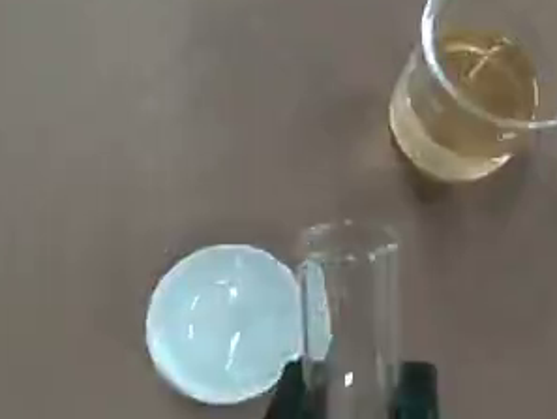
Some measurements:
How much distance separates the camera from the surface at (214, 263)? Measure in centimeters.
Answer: 33.0cm
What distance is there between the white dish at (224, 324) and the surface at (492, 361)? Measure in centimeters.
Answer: 13.0cm
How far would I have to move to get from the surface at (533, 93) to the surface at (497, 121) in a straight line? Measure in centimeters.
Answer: 6.7cm
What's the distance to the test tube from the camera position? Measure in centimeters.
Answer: 15.8cm
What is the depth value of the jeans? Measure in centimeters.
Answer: Jeans not visible
